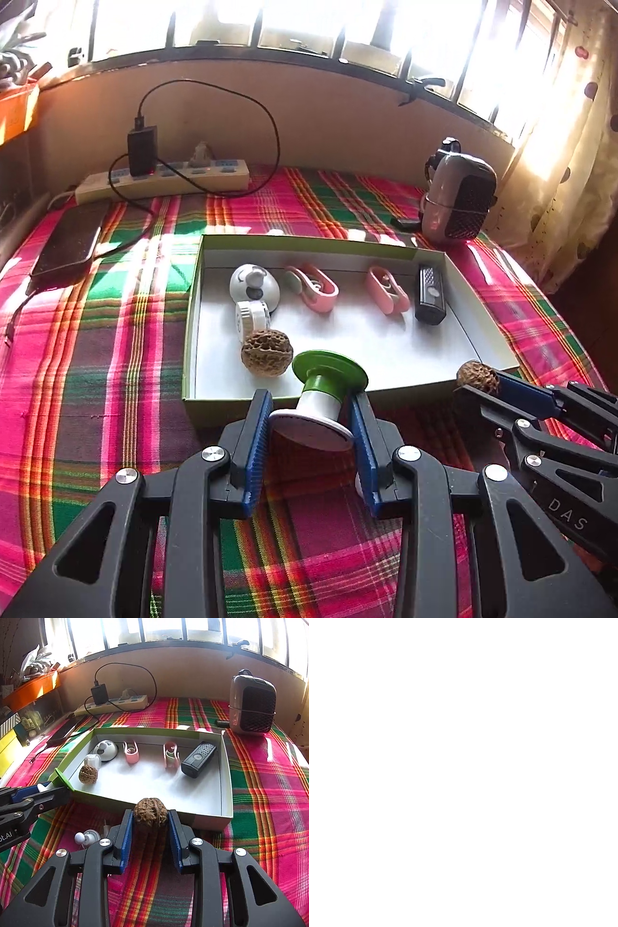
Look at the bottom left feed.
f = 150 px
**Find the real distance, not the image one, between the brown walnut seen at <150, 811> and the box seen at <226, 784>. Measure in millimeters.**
About 108 millimeters.

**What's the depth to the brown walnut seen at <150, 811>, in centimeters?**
Close to 10.8 centimeters.

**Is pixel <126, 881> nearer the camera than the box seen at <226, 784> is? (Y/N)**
Y.

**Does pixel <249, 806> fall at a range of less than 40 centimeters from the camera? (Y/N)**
Y.

